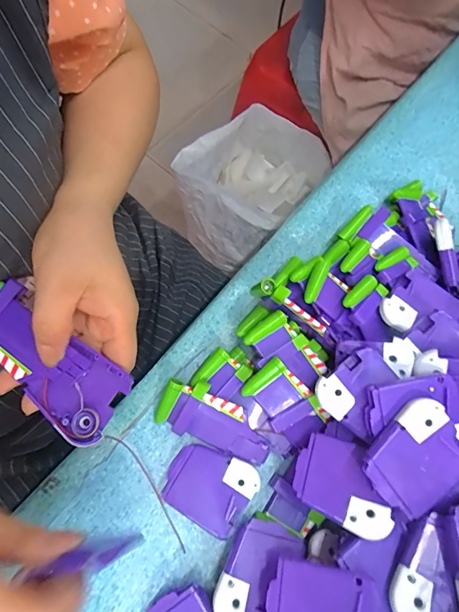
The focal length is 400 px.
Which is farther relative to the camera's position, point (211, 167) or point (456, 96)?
point (211, 167)

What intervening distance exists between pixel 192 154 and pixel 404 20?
0.418 m

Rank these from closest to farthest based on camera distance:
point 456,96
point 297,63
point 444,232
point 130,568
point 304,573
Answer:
point 304,573, point 130,568, point 444,232, point 456,96, point 297,63

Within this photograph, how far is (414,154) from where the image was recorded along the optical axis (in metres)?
0.421

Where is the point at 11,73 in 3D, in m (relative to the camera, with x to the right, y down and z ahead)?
(-0.121, -0.129, 0.220)

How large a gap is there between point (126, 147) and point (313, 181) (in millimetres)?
656

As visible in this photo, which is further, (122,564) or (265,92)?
(265,92)

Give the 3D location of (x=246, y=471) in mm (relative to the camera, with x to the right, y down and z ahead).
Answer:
(12, 122, 293)

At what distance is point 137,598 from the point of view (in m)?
0.272

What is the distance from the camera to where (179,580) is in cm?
27.9

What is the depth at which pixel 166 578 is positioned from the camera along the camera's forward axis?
0.279 metres

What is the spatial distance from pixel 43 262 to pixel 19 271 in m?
0.046

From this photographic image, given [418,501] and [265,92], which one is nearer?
[418,501]

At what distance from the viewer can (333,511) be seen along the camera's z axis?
250 millimetres

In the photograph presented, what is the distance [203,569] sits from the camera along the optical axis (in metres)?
0.282

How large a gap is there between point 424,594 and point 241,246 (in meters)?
0.647

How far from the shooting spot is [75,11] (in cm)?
25.5

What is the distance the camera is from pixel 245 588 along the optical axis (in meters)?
0.256

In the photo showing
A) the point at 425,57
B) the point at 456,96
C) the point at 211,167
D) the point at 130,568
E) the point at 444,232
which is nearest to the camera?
the point at 130,568

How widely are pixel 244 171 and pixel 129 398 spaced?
0.747 metres

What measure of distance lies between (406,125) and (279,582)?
1.458ft

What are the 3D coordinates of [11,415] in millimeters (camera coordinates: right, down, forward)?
(-177, 89, 321)

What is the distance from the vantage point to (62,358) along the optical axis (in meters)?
0.257
